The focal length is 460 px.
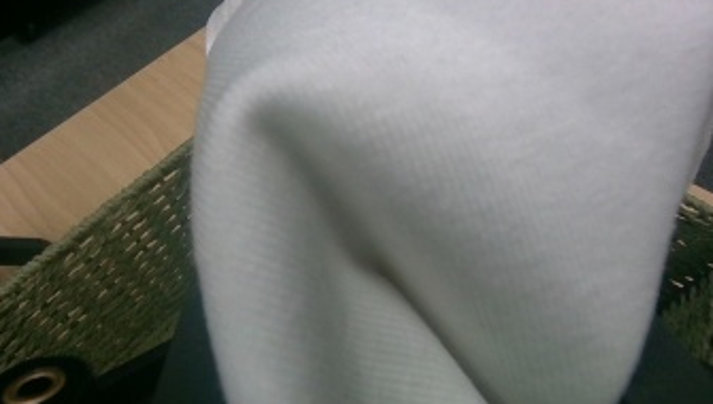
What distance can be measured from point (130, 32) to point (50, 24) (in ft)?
0.924

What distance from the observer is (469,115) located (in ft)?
0.162

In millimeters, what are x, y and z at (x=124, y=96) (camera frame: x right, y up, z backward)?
(-219, 99, -425)

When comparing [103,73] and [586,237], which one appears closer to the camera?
[586,237]

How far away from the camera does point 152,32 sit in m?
1.430

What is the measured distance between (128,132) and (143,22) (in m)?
1.276

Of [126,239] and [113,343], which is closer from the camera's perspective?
[126,239]

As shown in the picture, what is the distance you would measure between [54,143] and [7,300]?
244 mm

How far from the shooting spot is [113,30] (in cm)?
143.2

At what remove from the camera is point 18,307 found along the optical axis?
0.208m

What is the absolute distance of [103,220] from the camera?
22.3cm

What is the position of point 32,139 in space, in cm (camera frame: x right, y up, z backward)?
(-85.8, 16.7, -119.0)

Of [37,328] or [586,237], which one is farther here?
[37,328]

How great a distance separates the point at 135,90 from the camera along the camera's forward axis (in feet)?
1.410

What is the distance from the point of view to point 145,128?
404 mm

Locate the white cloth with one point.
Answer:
(450, 211)

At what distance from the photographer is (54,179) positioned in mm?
376
